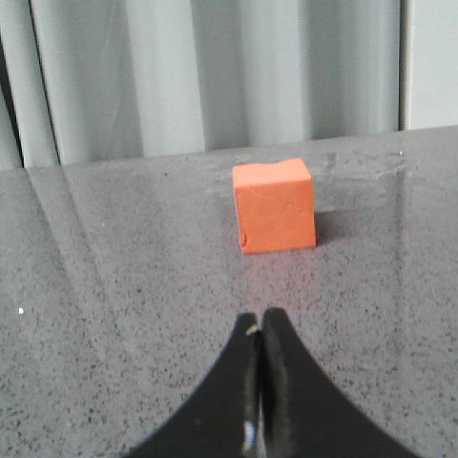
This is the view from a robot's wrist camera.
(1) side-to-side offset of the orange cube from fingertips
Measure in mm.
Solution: 9 right
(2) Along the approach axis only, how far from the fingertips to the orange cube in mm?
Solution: 241
